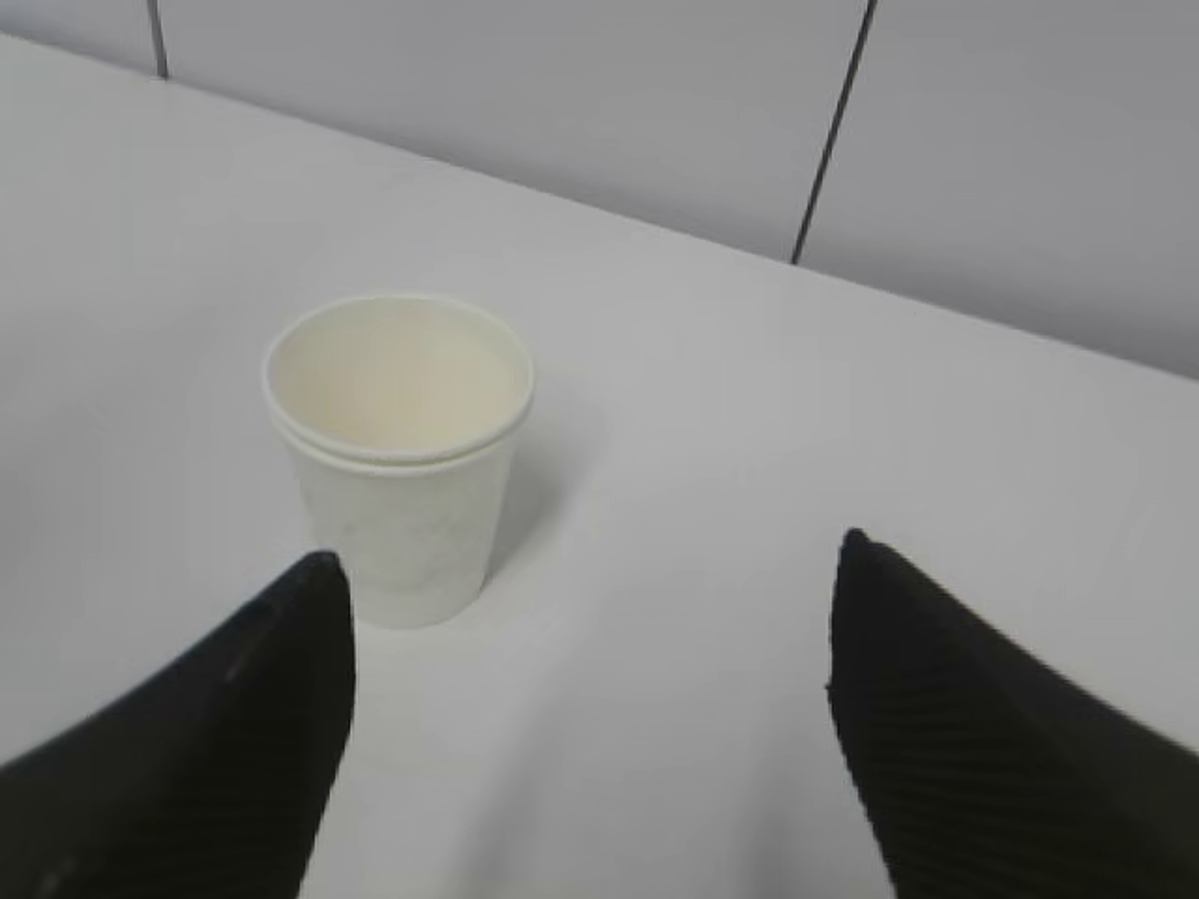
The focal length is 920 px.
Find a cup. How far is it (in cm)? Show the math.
Location: (398, 392)
Endpoints: (365, 297), (479, 592)
Span in pixels = √((479 - 365)² + (592 - 297)²) = 316 px
Real span ≈ 10.0 cm
Distance from the camera = focal length × real span / span in pixels = 920 × 10.0 / 316 = 29.1 cm
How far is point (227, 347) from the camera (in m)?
0.39
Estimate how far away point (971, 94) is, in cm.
43.4
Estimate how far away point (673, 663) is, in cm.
29.3
